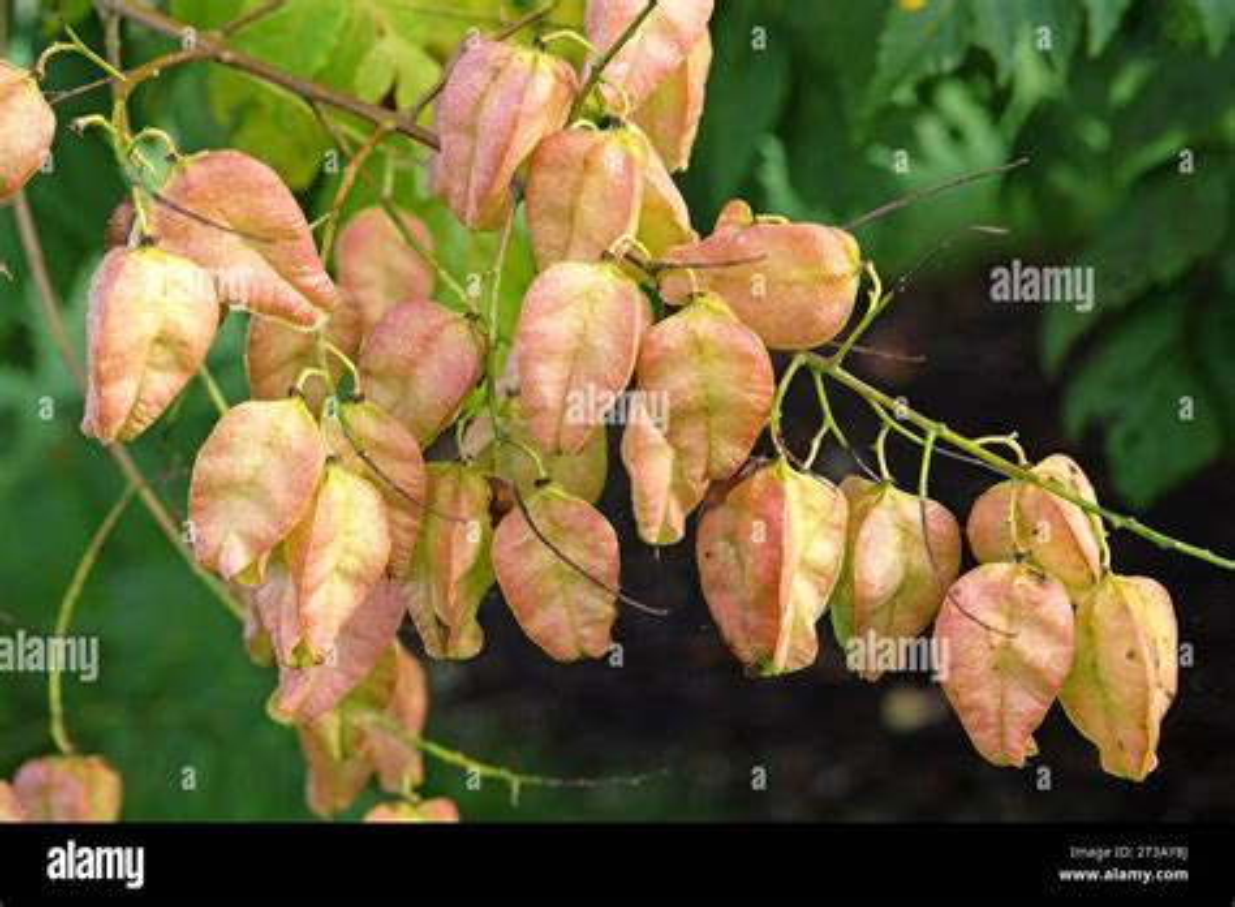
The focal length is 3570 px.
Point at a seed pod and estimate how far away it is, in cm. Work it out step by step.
Pixel: (772, 564)
Edge pixels: (759, 673), (782, 462)
Apparent size = sqrt((782 - 759)^2 + (673 - 462)^2) = 212 px
Physical size ≈ 4.6 cm
Depth = focal length * physical size / apparent size = 3570 * 4.6 / 212 = 77.5 cm
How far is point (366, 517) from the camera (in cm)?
76.6
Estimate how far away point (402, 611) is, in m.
0.82
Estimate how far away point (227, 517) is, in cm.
75.7
